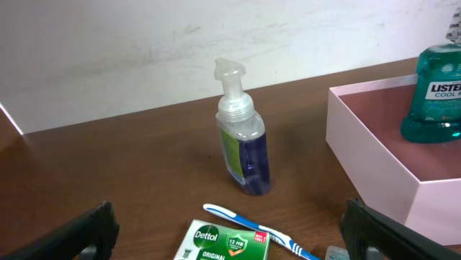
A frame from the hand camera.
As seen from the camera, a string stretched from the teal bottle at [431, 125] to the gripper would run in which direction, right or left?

left

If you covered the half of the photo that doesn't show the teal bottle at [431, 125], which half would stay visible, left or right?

right

